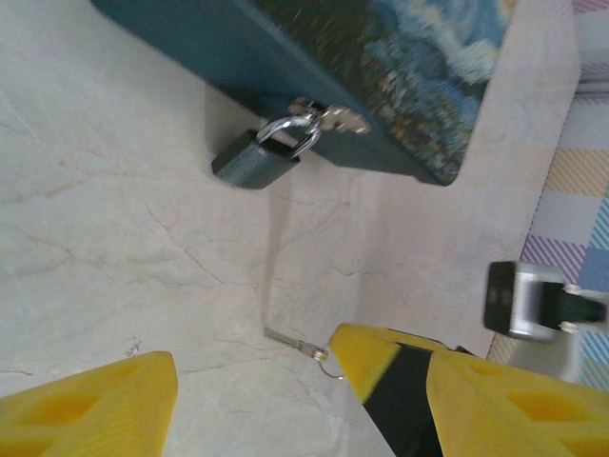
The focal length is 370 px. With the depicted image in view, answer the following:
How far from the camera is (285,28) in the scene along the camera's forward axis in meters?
0.101

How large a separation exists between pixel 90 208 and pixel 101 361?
0.068 metres

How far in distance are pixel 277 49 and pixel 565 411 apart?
0.109 metres

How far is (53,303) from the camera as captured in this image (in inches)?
5.62

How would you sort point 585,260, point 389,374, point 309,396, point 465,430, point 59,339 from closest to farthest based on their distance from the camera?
point 465,430, point 59,339, point 389,374, point 309,396, point 585,260

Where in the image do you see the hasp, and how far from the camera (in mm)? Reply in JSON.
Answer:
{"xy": [333, 119], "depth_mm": 148}

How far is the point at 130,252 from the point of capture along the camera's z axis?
0.160m

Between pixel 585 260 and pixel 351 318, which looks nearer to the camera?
pixel 351 318

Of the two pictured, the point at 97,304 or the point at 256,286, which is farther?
the point at 256,286

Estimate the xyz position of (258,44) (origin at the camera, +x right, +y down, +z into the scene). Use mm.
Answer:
(-12, -54, 109)

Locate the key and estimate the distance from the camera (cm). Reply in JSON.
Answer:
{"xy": [292, 343], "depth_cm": 24.9}

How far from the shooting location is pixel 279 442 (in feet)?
0.862

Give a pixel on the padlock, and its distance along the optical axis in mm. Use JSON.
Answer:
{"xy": [252, 161], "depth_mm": 165}

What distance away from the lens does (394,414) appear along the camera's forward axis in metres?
0.179

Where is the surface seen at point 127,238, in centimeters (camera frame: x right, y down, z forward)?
(-7.3, 0.4, 15.7)

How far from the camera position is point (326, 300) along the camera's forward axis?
265 millimetres

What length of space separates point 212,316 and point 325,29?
0.147 meters

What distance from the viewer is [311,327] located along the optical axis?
0.852 feet

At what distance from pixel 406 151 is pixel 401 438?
13.3cm

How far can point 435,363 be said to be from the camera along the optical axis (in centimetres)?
8.8
